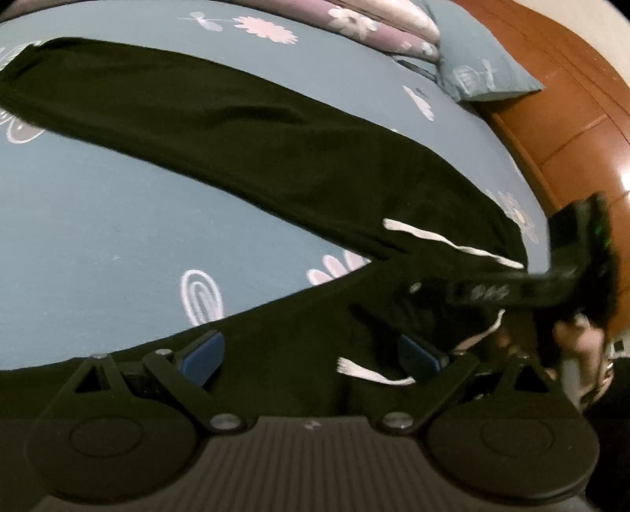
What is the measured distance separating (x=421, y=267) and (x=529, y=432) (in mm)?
267

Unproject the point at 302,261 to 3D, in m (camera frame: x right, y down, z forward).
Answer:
(-0.008, -0.001, 0.252)

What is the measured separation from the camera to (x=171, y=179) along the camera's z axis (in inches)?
8.93

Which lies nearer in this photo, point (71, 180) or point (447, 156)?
point (71, 180)

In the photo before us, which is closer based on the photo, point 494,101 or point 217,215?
point 217,215

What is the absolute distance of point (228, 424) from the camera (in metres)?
0.060

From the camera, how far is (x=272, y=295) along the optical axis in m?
0.225

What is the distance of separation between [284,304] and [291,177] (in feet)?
0.442

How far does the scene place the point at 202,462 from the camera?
4.5 centimetres

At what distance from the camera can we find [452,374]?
0.081 m

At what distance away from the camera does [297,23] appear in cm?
57.4

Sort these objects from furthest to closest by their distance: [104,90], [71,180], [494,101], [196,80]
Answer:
[494,101] → [196,80] → [104,90] → [71,180]

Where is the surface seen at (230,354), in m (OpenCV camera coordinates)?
(-0.055, 0.063, 0.184)

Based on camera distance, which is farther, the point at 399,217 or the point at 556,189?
the point at 556,189

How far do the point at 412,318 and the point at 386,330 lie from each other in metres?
0.035

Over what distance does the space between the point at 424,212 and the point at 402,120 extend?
24.6 centimetres

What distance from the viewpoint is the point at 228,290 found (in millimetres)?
210

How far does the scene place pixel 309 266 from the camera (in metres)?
0.252

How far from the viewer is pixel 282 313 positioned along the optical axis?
21.5 cm

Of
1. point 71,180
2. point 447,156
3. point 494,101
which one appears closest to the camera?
point 71,180

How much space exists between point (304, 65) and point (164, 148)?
13.51 inches

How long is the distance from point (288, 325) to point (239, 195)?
12.4 cm

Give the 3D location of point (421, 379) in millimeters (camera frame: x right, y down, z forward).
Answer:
(48, 51, 114)
